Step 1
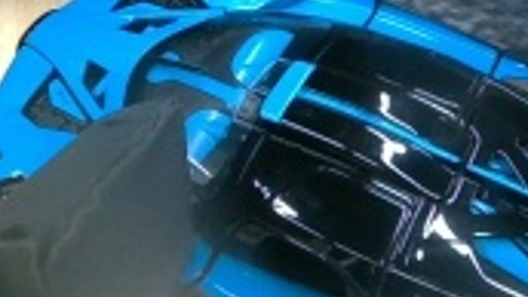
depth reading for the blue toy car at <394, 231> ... 0.08 m
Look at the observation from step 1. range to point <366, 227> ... 0.08 m
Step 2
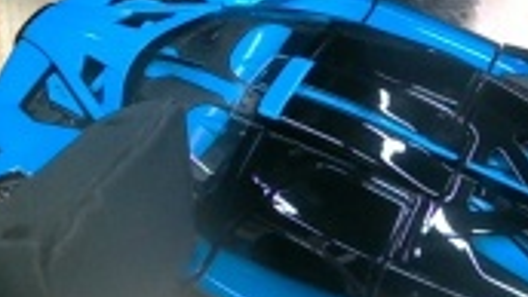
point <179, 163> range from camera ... 0.09 m
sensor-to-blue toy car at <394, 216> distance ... 0.09 m
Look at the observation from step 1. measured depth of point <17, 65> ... 0.12 m
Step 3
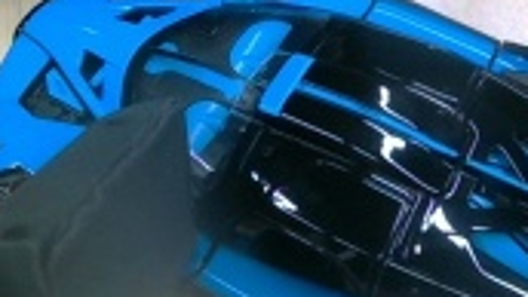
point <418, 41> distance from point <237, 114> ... 0.03 m
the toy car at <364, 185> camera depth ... 0.09 m
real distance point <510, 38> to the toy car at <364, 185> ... 0.07 m
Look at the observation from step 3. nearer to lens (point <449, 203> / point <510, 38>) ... Point <449, 203>
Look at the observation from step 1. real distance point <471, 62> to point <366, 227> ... 0.03 m
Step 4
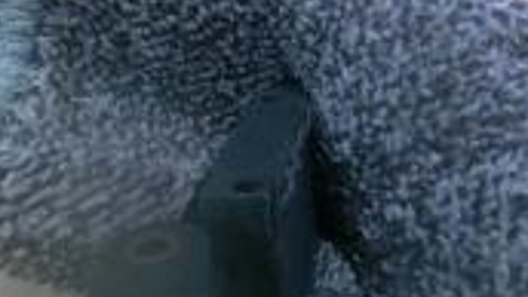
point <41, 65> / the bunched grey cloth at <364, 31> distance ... 0.05 m
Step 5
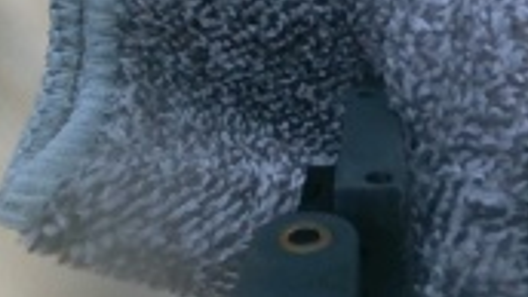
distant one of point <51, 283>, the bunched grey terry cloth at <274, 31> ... Point <51, 283>
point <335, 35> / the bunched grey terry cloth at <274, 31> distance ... 0.01 m
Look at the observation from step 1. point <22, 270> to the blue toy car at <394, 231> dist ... 0.04 m
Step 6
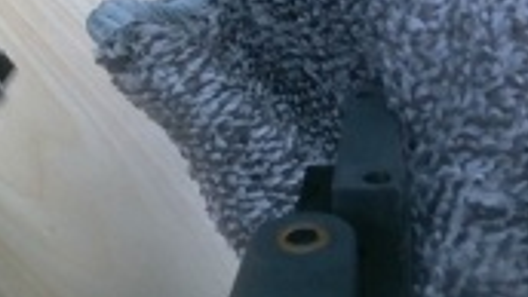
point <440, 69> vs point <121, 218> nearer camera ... Point <440, 69>
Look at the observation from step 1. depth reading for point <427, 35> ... 0.10 m
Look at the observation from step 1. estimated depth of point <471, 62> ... 0.10 m
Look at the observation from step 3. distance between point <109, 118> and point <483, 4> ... 0.09 m
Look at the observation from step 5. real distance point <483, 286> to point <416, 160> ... 0.02 m
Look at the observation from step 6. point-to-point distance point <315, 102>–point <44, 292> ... 0.16 m
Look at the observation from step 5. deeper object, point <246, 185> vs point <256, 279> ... Point <246, 185>
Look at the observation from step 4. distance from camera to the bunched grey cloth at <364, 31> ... 0.09 m
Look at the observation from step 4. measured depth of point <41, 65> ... 0.10 m
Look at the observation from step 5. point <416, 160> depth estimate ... 0.08 m
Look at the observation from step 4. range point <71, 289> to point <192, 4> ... 0.04 m
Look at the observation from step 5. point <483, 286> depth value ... 0.07 m
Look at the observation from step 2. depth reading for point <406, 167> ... 0.09 m
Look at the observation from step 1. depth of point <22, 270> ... 0.06 m
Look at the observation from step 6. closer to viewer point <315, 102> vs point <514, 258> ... Point <514, 258>
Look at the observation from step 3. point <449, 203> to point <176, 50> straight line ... 0.05 m
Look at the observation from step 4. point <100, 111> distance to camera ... 0.10 m
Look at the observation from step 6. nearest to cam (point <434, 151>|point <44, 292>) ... Point <434, 151>
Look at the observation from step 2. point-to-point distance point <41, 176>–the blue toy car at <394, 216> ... 0.04 m
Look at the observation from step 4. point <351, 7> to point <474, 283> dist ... 0.04 m
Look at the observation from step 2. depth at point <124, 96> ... 0.11 m
